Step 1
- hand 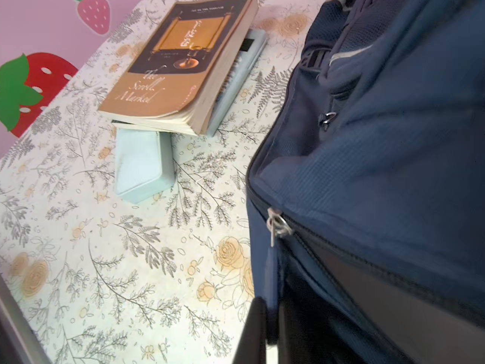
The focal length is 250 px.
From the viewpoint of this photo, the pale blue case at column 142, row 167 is 314mm away.
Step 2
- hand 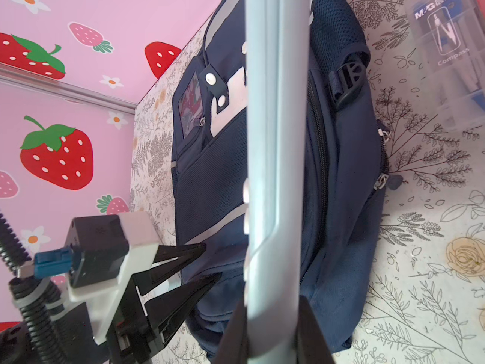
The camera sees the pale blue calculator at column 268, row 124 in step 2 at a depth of 61mm.
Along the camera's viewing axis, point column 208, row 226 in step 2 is 310mm out.
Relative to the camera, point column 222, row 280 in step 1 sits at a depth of 250mm.
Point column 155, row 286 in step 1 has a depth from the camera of 278mm.
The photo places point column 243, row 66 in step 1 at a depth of 333mm.
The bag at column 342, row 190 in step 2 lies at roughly 188mm from the camera.
